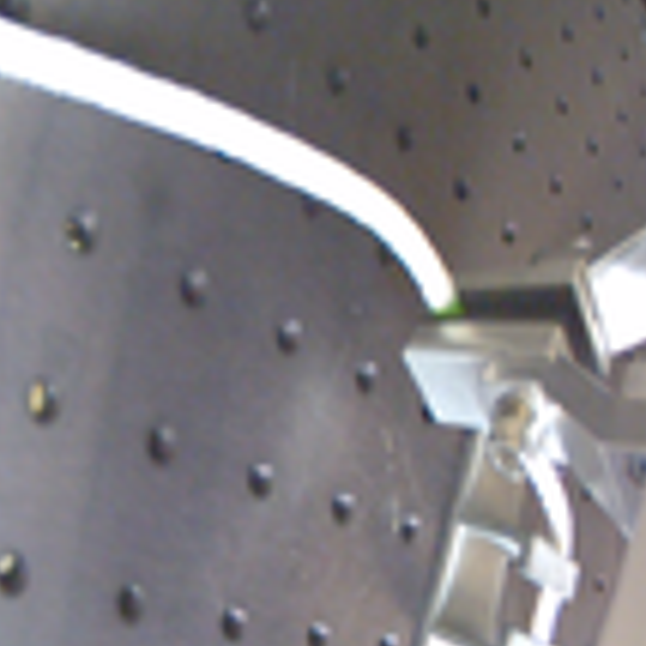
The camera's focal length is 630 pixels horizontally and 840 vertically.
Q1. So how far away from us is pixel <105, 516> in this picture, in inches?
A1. 4.3

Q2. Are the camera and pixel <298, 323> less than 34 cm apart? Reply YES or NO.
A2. YES

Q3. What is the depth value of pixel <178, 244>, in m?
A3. 0.119

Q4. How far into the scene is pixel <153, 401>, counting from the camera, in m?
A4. 0.116

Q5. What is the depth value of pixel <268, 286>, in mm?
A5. 133

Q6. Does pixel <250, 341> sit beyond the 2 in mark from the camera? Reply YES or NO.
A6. YES

